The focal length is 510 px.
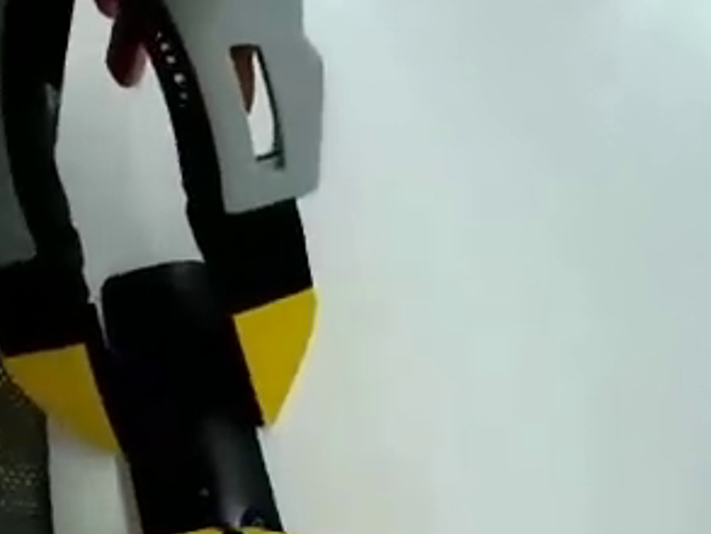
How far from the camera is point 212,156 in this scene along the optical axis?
101mm

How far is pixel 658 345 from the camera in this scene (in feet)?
0.617

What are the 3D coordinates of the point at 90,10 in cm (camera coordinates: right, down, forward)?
(-14.6, -15.6, 24.5)

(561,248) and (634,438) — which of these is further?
(561,248)

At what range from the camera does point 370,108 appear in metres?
0.226

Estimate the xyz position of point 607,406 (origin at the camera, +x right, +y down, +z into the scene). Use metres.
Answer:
(0.098, 0.049, 0.171)

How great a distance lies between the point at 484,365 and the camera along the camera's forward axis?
17.1 cm

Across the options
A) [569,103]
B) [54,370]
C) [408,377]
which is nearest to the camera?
[54,370]

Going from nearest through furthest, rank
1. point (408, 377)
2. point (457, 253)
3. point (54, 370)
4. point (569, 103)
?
point (54, 370)
point (408, 377)
point (457, 253)
point (569, 103)

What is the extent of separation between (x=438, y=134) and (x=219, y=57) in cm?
14.8

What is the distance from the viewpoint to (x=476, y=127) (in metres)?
0.230

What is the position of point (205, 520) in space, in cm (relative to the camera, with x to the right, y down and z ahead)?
(-3.8, 6.8, 12.1)

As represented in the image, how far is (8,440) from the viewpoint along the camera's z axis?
0.431ft

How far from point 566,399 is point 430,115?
13.6cm

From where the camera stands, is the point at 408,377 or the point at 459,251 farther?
the point at 459,251

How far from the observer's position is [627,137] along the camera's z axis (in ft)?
0.827

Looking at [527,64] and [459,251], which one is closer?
[459,251]

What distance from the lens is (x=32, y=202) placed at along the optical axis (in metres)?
0.089

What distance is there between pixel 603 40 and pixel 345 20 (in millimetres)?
189

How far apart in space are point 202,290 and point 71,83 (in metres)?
0.145

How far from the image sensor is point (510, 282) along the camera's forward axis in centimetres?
19.0

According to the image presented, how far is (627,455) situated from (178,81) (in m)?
0.187

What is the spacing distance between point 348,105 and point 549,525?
0.187 m
